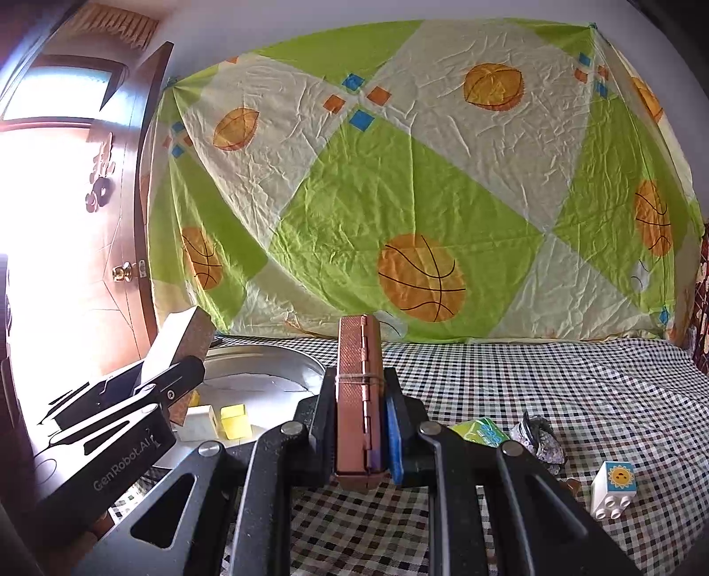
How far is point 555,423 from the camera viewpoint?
0.226 meters

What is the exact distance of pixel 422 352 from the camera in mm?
472

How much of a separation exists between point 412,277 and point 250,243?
14.20 inches

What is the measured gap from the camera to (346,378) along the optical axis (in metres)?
0.103

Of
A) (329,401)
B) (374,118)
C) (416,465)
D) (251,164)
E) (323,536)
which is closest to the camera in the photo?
(416,465)

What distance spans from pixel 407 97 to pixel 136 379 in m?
0.563

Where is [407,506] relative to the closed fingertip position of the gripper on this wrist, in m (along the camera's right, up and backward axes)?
(0.038, -0.121, -0.039)

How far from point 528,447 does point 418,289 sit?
334 mm

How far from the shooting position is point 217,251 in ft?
1.893

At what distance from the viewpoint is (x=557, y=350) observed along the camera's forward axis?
1.295 ft

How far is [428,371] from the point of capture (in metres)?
0.402

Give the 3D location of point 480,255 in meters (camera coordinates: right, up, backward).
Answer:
(0.210, 0.084, -0.428)

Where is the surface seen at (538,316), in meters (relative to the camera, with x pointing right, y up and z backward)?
(0.334, -0.021, -0.424)

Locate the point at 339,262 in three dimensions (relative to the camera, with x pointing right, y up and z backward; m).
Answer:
(-0.033, 0.079, -0.500)

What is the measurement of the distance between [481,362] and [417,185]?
316mm

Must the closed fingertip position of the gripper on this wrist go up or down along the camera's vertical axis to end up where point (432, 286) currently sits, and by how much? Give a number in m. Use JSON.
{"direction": "up", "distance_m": 0.068}

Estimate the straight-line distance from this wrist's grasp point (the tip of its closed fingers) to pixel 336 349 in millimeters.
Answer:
396

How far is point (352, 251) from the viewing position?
48.8 centimetres

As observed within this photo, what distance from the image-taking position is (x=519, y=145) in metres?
0.360

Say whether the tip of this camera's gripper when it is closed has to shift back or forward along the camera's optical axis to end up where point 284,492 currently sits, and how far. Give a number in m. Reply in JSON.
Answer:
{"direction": "back", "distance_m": 0.075}

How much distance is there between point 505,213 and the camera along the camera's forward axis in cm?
39.9

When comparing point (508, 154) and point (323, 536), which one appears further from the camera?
point (508, 154)

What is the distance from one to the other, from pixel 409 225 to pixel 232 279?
1.351 ft

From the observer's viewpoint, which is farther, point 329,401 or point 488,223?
point 488,223

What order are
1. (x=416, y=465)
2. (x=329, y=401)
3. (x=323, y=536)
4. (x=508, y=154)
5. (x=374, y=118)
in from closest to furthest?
(x=416, y=465) < (x=329, y=401) < (x=323, y=536) < (x=508, y=154) < (x=374, y=118)

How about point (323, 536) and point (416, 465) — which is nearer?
point (416, 465)

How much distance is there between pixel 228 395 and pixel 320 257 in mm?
299
